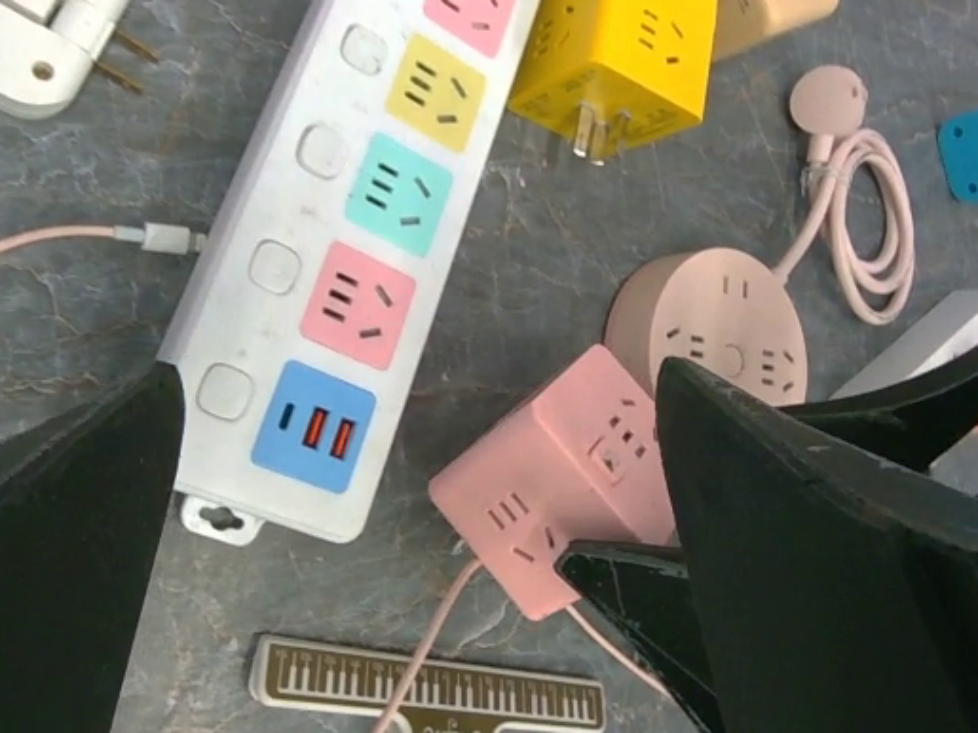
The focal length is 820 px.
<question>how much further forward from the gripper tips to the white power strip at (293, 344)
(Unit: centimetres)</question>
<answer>6.8</answer>
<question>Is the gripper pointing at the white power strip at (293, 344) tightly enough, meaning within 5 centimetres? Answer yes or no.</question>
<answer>no</answer>
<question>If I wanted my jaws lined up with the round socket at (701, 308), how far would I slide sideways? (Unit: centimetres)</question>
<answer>right 12.0</answer>
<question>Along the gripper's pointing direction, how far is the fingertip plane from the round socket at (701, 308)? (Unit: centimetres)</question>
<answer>13.2</answer>
